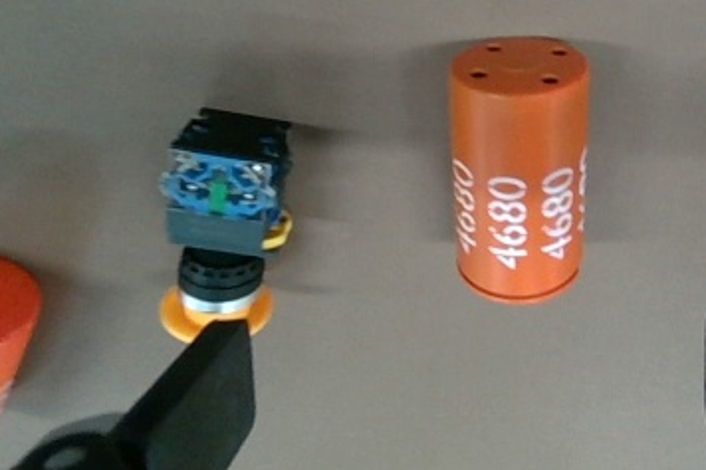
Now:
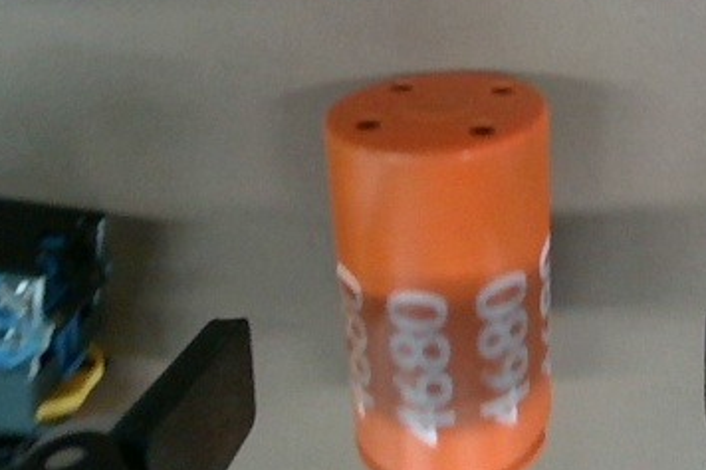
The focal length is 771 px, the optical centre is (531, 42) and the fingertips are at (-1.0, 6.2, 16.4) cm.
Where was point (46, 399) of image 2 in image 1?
[265, 238]
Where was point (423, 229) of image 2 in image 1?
[512, 140]
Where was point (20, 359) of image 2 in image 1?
[256, 211]
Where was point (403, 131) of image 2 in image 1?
[500, 79]
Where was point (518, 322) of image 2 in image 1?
[566, 197]
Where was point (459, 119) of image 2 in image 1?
[535, 73]
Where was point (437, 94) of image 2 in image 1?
[518, 54]
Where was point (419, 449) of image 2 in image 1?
[503, 270]
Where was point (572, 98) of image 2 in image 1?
[603, 56]
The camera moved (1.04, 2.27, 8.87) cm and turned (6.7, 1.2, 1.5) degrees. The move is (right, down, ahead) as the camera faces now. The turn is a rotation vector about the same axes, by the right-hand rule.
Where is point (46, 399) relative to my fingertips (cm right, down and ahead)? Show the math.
Same point in image 1: (265, 238)
Lens distortion: small
Without the rotation = (265, 238) rotated by (-6.7, -1.2, -1.5) degrees = (243, 347)
Parallax in x = 243 − 46 = 197 px
Pixels from centre = 243 − 531 = -288 px
Depth = (focal length × move right − pixels from centre × move ahead) / parallax = (771 × 1.04 − (-288) × 8.87) / 197 = (801.84 − (-2554.56)) / 197 = 3356.4 / 197 = 17.0 cm
Right of the camera ≈ -10.8 cm
Down from the camera ≈ 8.0 cm
From the fingertips = (right, down, depth) − fingertips = (-10.8, 8.0, 17.0) − (-1.0, 6.2, 16.4) = (-9.8, 1.8, 0.6) cm
Between the fingers? no
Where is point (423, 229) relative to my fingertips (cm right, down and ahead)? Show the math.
Same point in image 1: (512, 140)
Lens distortion: small
Without the rotation = (512, 140) rotated by (-6.7, -1.2, -1.5) degrees = (499, 234)
Parallax in x = 499 − 423 = 76 px
Pixels from centre = 499 − 531 = -32 px
Depth = (focal length × move right − pixels from centre × move ahead) / parallax = (771 × 1.04 − (-32) × 8.87) / 76 = (801.84 − (-283.84)) / 76 = 1085.68 / 76 = 14.3 cm
Right of the camera = (x − centre x) × depth / focal length = (423 − 531) × 14.3 / 771 = -2.0 cm
Down from the camera = (y − centre y) × depth / focal length = (229 − 42) × 14.3 / 771 = 3.5 cm
From the fingertips = (right, down, depth) − fingertips = (-2.0, 3.5, 14.3) − (-1.0, 6.2, 16.4) = (-1.0, -2.7, -2.1) cm
Between the fingers? no
